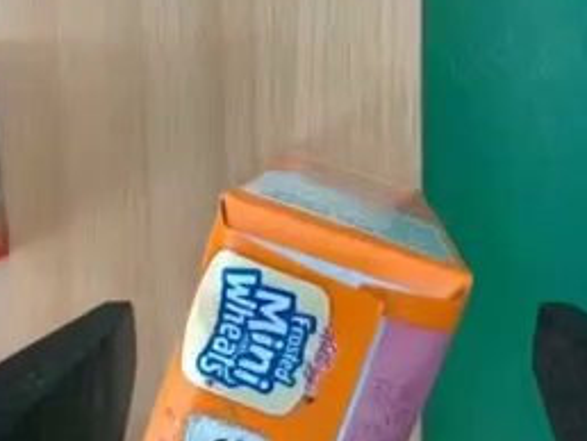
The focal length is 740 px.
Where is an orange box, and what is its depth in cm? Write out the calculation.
Location: (337, 278)
Edges: (173, 358), (407, 435)
Apparent size = √((407 - 173)² + (435 - 358)²) = 246 px
Real size ≈ 3.8 cm
Depth = focal length × real size / apparent size = 740 × 3.8 / 246 = 11.4 cm
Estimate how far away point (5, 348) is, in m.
0.254
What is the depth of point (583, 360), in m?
0.091
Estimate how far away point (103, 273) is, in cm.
24.6
